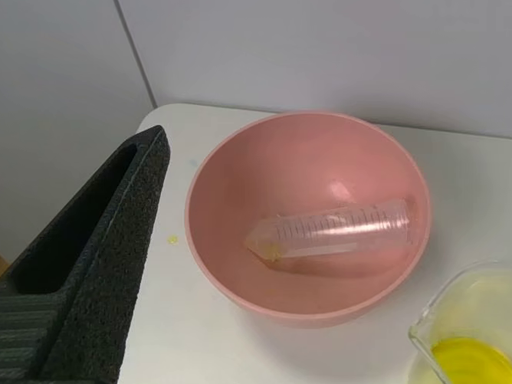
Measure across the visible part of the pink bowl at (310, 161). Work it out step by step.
Physical span ≈ 14.6 cm
Opposite edges: (227, 296), (388, 135)
Span in pixels = √((388 - 227)² + (296 - 135)²) = 228 px
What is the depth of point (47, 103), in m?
0.486
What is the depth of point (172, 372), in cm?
31.8
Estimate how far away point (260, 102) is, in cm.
44.0
